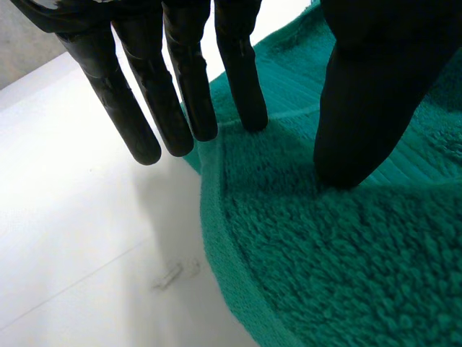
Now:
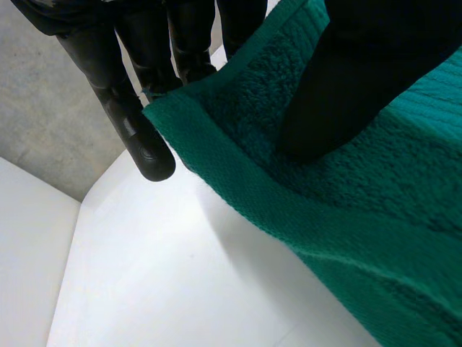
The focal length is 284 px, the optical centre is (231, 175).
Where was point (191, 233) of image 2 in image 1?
[95, 152]
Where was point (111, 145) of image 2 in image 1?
[33, 52]
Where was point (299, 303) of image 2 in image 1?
[168, 216]
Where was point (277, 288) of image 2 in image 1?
[155, 204]
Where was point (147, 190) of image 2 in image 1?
[63, 106]
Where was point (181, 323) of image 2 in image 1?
[62, 224]
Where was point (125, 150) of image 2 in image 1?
[49, 62]
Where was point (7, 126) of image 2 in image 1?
out of view
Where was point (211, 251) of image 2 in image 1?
[109, 169]
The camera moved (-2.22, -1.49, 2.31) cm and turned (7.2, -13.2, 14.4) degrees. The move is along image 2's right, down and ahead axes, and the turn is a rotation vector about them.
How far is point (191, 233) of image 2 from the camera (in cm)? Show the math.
Same point in image 1: (95, 152)
Lens distortion: small
Corrected for the turn = (95, 152) rotated by (-7.2, 13.2, -14.4) degrees = (171, 212)
Disparity in y = 212 - 233 = -21 px
Pixels from centre = 212 - 175 = 37 px
Depth = (focal length · move down - pixels from centre · move ahead) / disparity = (284 · (-1.49) - 37 · 2.31) / (-21) = (-423.16 - 85.47) / (-21) = -508.63 / (-21) = 24.2 cm
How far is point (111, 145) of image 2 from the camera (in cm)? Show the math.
Same point in image 1: (33, 52)
Lens distortion: small
Corrected for the turn = (33, 52) rotated by (-7.2, 13.2, -14.4) degrees = (106, 141)
Disparity in x = 106 - 111 = -5 px, too small to triangulate
Estimated depth ≈ 59.6 cm
